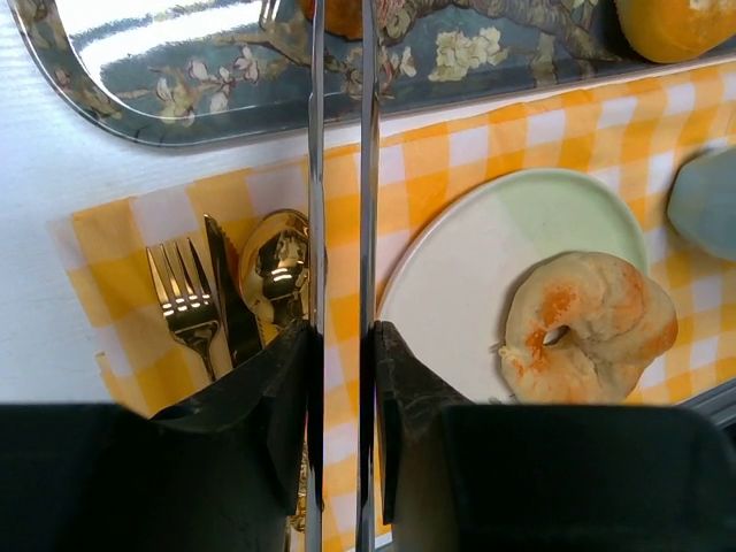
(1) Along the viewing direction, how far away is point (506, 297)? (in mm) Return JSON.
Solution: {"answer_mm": 274}
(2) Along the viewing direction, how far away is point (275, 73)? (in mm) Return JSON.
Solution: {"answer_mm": 197}
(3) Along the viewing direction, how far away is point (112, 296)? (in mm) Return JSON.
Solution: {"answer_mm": 187}
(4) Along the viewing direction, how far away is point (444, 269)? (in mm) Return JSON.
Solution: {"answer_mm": 252}
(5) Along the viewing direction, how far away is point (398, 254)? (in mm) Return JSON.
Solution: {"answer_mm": 241}
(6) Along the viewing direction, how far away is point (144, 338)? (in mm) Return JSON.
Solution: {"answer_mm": 201}
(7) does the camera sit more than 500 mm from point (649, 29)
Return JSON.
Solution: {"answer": false}
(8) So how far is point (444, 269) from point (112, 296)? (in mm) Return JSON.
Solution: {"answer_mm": 165}
